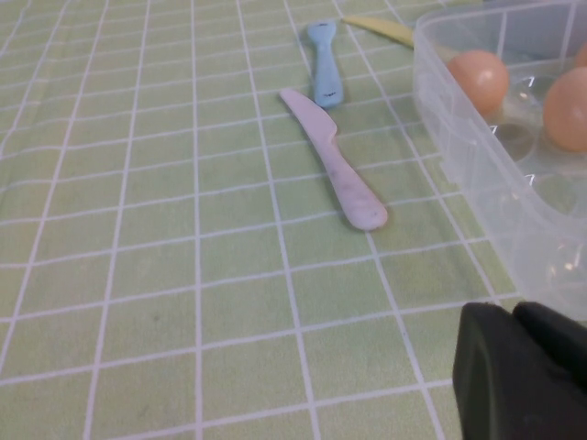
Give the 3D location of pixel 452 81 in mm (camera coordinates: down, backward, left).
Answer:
(-77, -300, -84)

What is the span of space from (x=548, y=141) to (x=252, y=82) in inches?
9.11

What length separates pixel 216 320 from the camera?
0.280m

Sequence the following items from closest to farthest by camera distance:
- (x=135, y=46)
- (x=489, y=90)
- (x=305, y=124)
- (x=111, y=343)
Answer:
1. (x=111, y=343)
2. (x=489, y=90)
3. (x=305, y=124)
4. (x=135, y=46)

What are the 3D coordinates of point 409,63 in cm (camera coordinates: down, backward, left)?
(-13.1, -45.5, -9.3)

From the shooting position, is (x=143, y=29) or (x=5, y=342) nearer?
(x=5, y=342)

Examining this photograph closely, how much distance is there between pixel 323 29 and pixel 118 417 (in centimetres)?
37.1

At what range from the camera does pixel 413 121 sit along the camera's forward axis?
39.1 cm

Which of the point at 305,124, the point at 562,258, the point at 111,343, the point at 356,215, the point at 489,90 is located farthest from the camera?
the point at 305,124

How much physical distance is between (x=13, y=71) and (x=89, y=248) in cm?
28.9

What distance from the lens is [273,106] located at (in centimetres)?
42.8

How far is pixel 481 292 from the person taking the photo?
274 mm

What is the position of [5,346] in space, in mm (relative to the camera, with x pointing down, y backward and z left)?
(61, -283, 146)

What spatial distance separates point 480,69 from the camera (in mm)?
350

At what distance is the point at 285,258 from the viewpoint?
30.6 centimetres

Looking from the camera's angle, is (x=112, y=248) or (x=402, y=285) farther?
(x=112, y=248)

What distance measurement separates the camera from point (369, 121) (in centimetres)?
39.8

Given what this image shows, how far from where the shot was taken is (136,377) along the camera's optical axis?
26.1 centimetres

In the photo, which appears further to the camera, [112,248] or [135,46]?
[135,46]

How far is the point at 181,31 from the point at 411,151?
303 millimetres

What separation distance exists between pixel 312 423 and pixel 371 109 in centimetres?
24.8

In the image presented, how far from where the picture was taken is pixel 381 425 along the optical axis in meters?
0.230

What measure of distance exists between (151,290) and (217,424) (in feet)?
0.300
